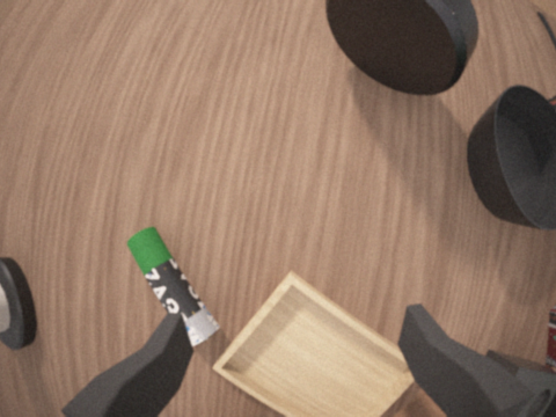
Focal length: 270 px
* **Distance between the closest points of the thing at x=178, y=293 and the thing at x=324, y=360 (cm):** 1 centimeter
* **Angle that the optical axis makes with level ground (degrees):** 84°
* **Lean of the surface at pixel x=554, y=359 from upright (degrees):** 0°
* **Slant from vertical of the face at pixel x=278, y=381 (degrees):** 90°
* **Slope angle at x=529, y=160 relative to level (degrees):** 1°
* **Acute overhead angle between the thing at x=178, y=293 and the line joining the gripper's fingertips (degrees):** 57°
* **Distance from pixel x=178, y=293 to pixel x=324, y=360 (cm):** 9 centimeters
